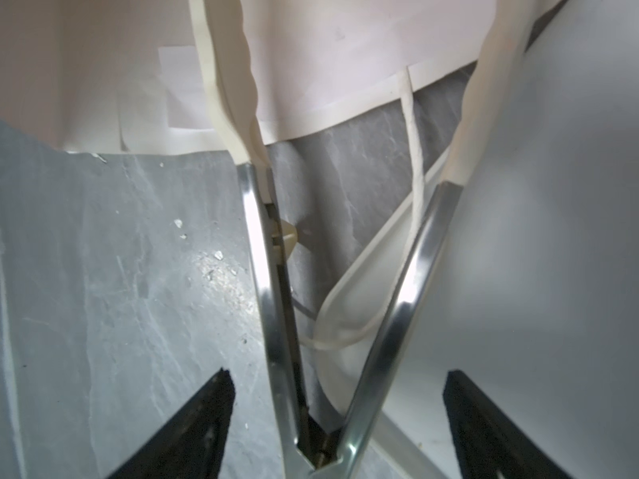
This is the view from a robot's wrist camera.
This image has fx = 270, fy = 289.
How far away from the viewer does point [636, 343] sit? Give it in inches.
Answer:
About 4 in
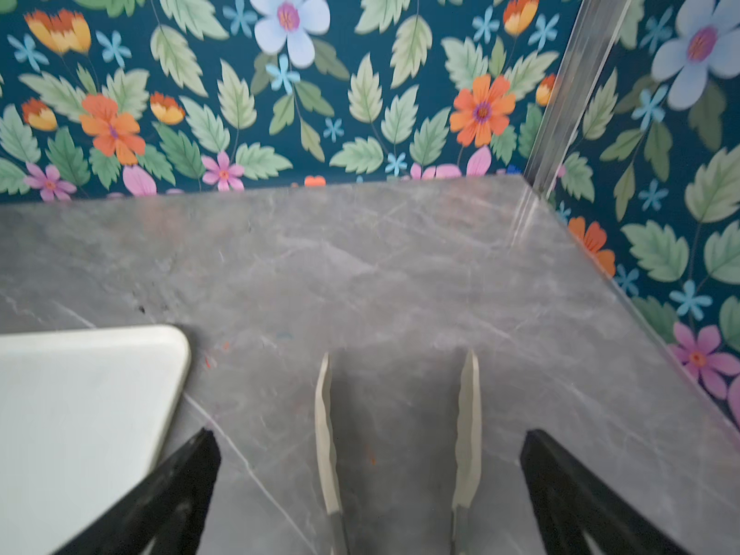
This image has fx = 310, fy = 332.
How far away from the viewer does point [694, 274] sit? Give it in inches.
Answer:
About 11 in
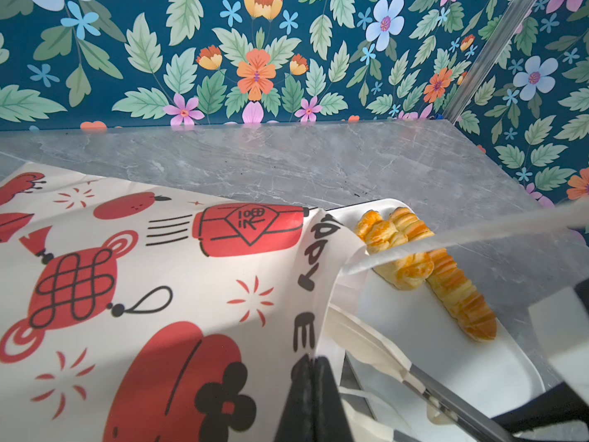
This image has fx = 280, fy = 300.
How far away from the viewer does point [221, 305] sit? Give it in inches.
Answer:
About 5 in
